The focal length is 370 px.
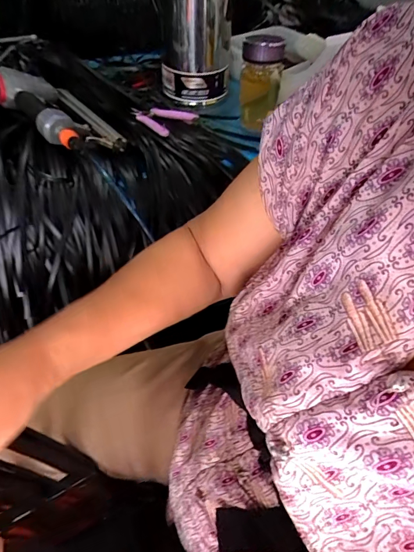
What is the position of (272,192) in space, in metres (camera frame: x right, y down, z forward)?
(0.050, -0.064, 0.282)

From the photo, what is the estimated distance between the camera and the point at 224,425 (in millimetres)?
334

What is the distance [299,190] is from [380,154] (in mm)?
63

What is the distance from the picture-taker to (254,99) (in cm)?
75.7

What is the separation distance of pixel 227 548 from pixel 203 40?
830mm

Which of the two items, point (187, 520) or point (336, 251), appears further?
point (187, 520)

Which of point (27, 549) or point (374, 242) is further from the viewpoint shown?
point (27, 549)

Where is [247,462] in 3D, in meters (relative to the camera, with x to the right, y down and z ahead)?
(0.033, 0.153, 0.302)

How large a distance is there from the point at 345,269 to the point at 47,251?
0.499 metres

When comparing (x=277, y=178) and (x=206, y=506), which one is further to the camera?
(x=206, y=506)

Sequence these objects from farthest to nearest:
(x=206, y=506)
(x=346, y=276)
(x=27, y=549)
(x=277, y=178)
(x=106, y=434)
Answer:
(x=27, y=549) → (x=106, y=434) → (x=206, y=506) → (x=277, y=178) → (x=346, y=276)

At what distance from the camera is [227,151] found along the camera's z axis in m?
0.714

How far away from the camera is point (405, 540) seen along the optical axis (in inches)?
7.88

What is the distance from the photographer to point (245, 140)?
734mm

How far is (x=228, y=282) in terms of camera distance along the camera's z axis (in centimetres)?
39.2

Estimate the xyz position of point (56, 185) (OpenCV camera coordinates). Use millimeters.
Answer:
(-239, -144, 587)

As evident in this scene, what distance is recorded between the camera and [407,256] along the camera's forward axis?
0.188 meters

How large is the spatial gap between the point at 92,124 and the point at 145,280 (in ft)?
1.570

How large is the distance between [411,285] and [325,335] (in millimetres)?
53

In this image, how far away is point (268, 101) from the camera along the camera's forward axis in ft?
2.461

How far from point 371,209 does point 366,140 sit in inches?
1.82

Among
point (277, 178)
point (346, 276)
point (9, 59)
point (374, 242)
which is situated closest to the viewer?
point (374, 242)

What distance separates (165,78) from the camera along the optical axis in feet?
2.689
